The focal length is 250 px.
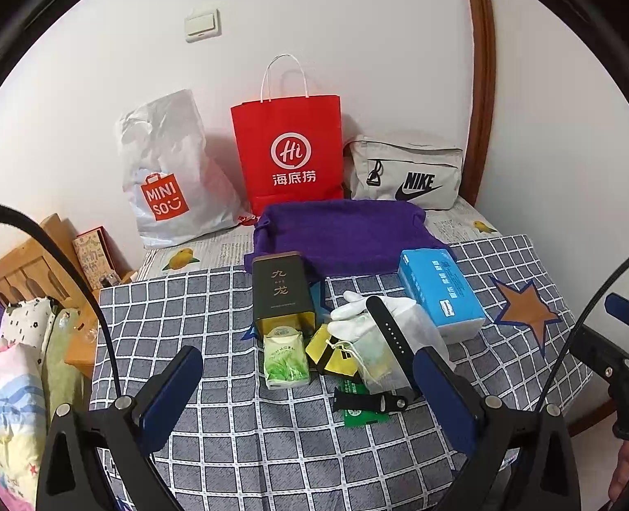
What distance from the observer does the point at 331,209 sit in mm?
575

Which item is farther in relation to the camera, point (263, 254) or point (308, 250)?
point (308, 250)

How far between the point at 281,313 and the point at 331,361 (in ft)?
0.279

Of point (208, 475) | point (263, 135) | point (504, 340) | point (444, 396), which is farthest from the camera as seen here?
point (263, 135)

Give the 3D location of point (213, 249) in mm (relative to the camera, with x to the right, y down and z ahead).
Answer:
(-216, -14, 510)

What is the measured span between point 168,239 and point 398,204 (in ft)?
1.783

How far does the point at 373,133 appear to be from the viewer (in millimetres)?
551

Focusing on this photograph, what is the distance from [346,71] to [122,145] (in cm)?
55.3

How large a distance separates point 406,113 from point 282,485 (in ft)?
2.800

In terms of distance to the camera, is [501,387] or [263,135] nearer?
[501,387]

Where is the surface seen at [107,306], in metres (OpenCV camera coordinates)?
(-0.408, 0.091, 0.364)

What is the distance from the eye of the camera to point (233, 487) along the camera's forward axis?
0.584 feet

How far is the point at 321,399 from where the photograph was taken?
0.875 ft

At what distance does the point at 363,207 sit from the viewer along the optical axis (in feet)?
1.886

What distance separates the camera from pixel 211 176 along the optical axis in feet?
1.548

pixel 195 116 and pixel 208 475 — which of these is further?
pixel 195 116

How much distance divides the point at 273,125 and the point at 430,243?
394mm

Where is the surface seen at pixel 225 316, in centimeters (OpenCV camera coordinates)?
(-13.9, 9.4, 36.8)

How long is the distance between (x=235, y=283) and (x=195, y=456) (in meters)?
0.283

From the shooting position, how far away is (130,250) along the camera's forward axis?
0.708m

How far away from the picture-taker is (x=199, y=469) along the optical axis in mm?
189

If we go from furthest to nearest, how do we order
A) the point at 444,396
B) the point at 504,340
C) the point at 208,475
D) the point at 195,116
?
the point at 195,116
the point at 504,340
the point at 208,475
the point at 444,396

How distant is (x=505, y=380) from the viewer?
240 millimetres
